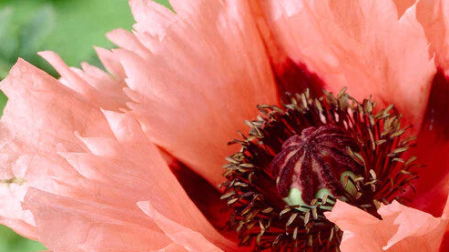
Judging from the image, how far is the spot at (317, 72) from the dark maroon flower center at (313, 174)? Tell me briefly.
About 2.8cm, straight-line.
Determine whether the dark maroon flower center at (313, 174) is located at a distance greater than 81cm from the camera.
No.
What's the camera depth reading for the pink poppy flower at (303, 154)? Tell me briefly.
36.0cm or so.
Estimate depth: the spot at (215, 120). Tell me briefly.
Looks like 37.1cm.
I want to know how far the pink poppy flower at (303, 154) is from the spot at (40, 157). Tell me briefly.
Straight line: 5.8cm.
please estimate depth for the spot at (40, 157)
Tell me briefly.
Estimated at 33.1cm.
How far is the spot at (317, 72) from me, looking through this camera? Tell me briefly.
Roughly 37.6cm.
